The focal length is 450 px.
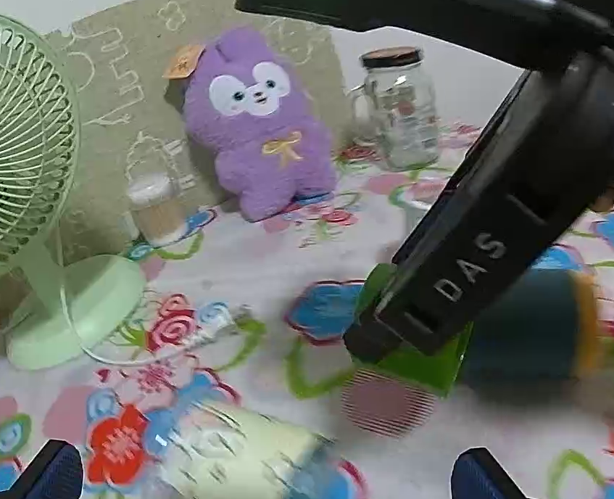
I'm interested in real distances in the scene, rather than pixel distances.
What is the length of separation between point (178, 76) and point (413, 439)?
43.2 cm

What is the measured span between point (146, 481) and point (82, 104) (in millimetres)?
411

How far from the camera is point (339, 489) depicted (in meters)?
0.211

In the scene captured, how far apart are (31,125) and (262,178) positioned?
25.5 cm

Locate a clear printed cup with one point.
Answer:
(238, 486)

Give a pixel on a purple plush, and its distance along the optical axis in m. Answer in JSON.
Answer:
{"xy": [260, 130], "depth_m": 0.467}

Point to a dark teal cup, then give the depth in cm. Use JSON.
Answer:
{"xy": [535, 326], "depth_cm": 21.8}

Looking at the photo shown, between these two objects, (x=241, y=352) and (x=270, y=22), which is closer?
(x=241, y=352)

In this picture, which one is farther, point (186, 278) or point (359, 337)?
point (186, 278)

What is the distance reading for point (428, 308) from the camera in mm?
107

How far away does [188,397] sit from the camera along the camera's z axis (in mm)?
292

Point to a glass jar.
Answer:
(398, 109)

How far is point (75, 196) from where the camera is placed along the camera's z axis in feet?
1.577

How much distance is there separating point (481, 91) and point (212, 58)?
0.507 metres

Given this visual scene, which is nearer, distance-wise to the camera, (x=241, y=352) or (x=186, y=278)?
(x=241, y=352)

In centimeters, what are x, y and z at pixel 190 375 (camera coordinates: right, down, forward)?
(-8.6, 9.2, 31.1)

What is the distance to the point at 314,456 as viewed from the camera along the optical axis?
174 mm

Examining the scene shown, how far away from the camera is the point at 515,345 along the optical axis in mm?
223

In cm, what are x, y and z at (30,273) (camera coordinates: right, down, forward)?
(-27.0, 1.6, 37.9)

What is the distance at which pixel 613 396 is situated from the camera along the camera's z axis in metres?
0.213

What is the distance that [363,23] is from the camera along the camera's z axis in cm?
9.5

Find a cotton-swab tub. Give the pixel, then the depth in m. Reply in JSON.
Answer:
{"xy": [151, 203], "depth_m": 0.482}
